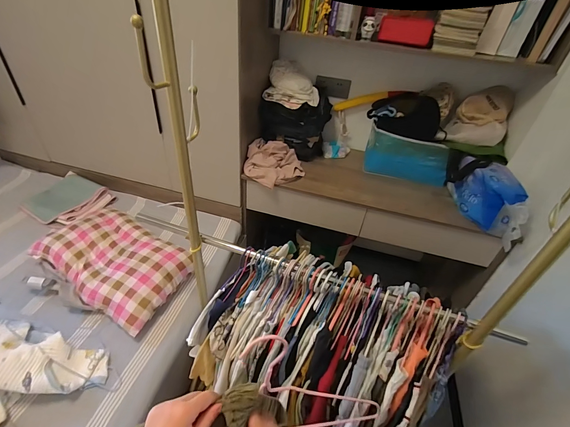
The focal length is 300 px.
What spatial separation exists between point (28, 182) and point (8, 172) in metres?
0.162

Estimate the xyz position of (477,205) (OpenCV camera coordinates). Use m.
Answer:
(0.744, -0.032, 1.160)

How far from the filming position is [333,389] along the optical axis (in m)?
0.752

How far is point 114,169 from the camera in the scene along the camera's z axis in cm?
202.3

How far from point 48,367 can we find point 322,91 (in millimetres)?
1494

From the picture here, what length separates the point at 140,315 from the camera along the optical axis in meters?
1.022

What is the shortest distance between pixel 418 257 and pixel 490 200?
0.824 meters

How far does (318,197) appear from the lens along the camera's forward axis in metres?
1.341

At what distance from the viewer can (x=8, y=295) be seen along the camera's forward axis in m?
1.061

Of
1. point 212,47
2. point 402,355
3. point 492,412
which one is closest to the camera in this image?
point 402,355

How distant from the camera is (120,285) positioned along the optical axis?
1069 millimetres

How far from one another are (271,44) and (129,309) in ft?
3.990

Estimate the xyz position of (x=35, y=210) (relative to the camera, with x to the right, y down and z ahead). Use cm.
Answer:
(-123.9, -1.7, 149.0)

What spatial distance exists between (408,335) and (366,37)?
103.7cm

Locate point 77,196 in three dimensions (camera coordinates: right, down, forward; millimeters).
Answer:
(-1094, -93, 1584)

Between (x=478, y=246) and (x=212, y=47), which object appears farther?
(x=478, y=246)

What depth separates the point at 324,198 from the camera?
1333 millimetres

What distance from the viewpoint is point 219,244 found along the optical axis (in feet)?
3.033

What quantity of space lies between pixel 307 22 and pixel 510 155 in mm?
959

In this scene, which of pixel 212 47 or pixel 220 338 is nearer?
pixel 220 338

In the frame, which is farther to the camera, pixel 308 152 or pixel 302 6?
pixel 308 152

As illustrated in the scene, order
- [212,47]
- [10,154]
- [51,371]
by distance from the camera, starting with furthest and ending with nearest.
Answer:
1. [10,154]
2. [212,47]
3. [51,371]

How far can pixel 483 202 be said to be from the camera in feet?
3.721
